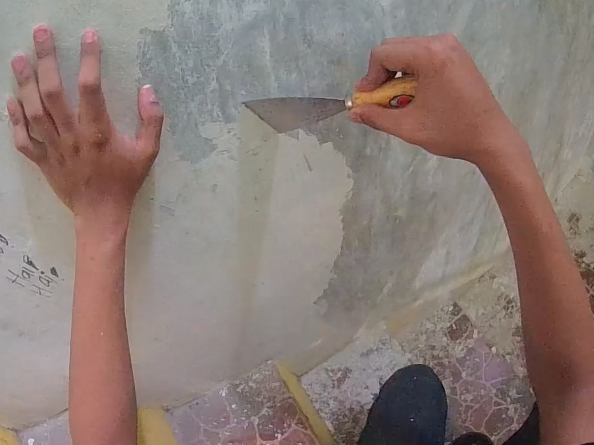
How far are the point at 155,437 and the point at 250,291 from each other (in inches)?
17.40

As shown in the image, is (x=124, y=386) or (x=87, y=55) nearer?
(x=87, y=55)

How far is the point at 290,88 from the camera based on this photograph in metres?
0.332

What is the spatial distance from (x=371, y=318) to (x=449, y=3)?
77.7 cm

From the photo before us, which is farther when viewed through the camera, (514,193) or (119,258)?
(119,258)

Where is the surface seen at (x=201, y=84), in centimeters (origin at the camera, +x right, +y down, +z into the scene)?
(-8.2, -12.1, 28.2)

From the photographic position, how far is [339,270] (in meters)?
0.632

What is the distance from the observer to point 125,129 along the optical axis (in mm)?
270

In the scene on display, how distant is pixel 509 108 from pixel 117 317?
738 millimetres

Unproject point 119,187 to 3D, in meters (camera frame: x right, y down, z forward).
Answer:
(-0.147, -0.029, 0.264)

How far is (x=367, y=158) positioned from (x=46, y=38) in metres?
0.399

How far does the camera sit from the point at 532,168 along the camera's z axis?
216mm

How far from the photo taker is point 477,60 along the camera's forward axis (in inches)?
17.58

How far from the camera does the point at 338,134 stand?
1.345 ft

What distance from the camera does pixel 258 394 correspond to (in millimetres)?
710

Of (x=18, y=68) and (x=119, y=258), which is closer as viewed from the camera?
(x=18, y=68)

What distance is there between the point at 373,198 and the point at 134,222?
347mm

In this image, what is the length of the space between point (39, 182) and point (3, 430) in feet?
2.239

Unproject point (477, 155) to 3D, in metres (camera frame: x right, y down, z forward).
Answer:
(0.128, -0.046, 0.220)

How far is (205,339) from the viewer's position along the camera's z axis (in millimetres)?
567

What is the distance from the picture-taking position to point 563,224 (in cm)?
139.5
